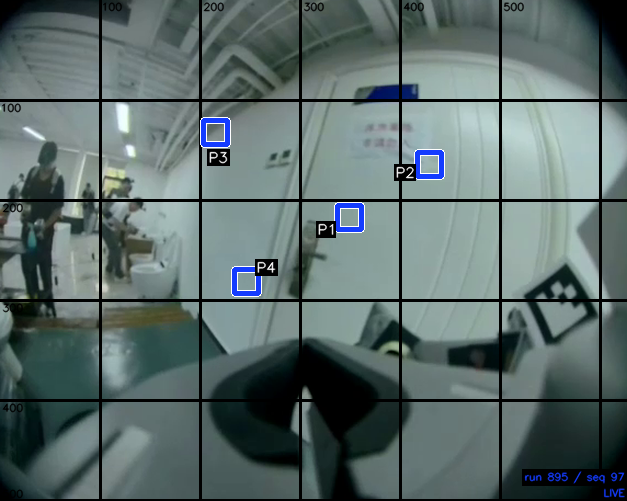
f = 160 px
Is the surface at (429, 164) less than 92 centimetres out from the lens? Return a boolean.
true

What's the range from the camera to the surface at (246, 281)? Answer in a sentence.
In this image, the depth of the surface at (246, 281) is roughly 92.9 centimetres.

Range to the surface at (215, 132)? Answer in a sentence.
From where the picture was taken, the surface at (215, 132) is about 167.9 centimetres away.

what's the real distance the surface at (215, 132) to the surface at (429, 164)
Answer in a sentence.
In the real scene, the surface at (215, 132) and the surface at (429, 164) are separated by 240.3 centimetres, point to point.

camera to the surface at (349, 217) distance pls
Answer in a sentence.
The range from the camera to the surface at (349, 217) is 59.5 centimetres.

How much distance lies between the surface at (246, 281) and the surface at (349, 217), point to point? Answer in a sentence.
A straight line from the surface at (246, 281) to the surface at (349, 217) would be 70.4 centimetres long.

